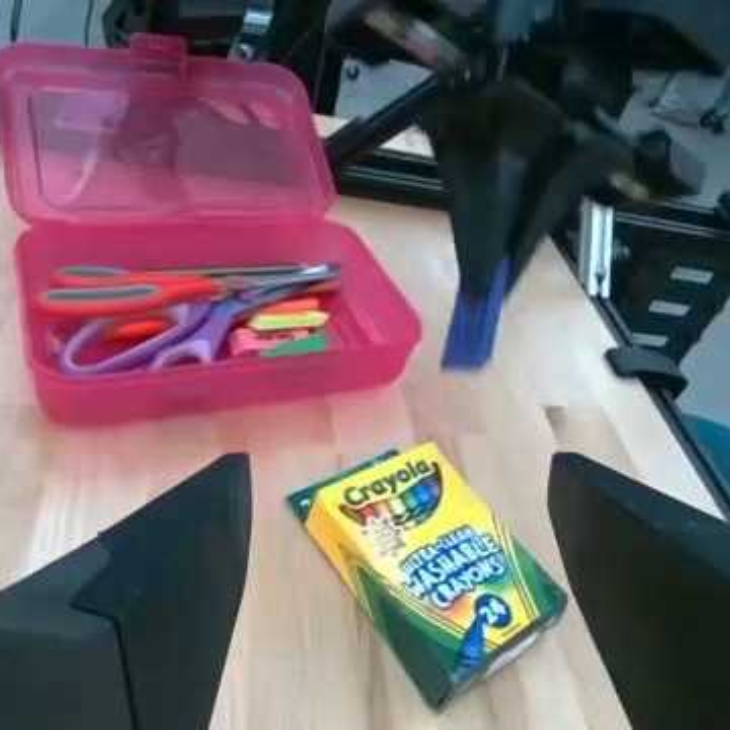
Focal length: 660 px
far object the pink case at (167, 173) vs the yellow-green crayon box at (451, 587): the pink case
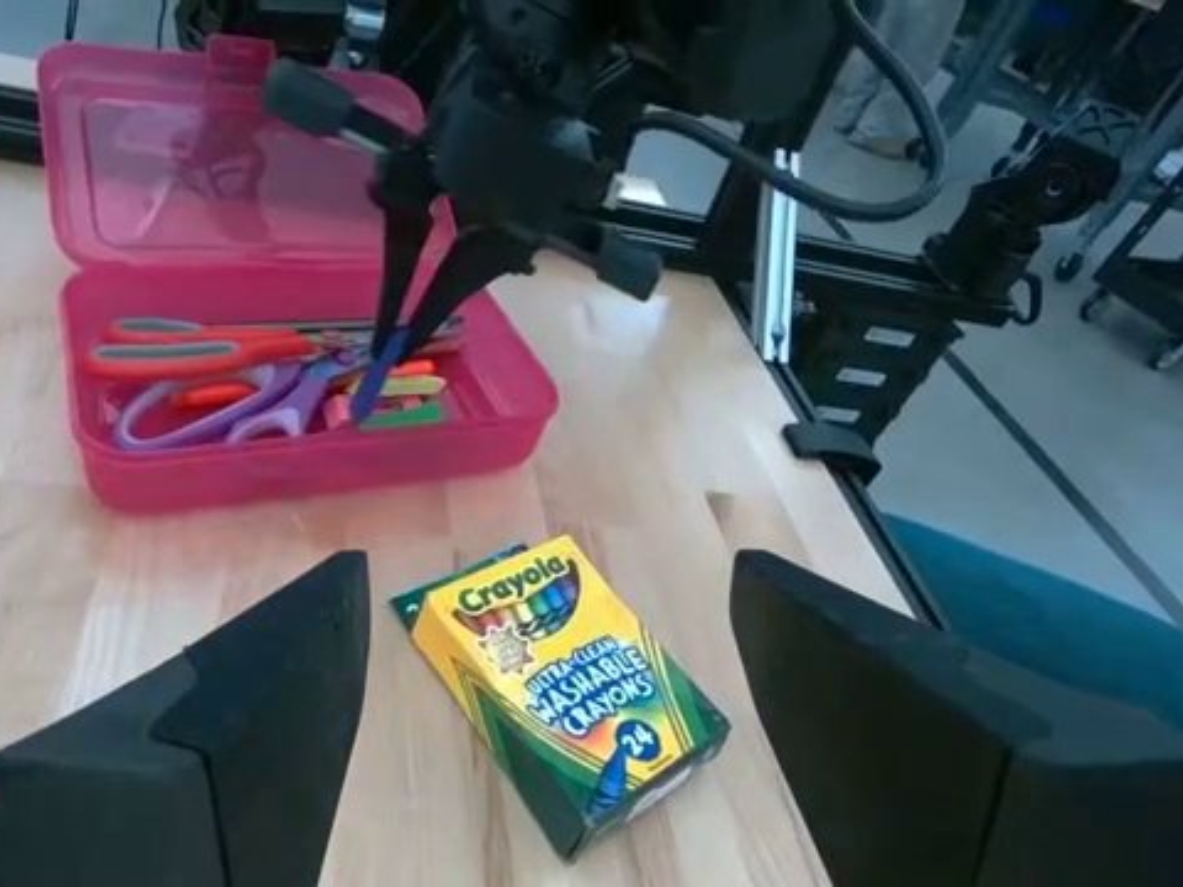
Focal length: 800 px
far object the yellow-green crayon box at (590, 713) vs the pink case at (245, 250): the pink case
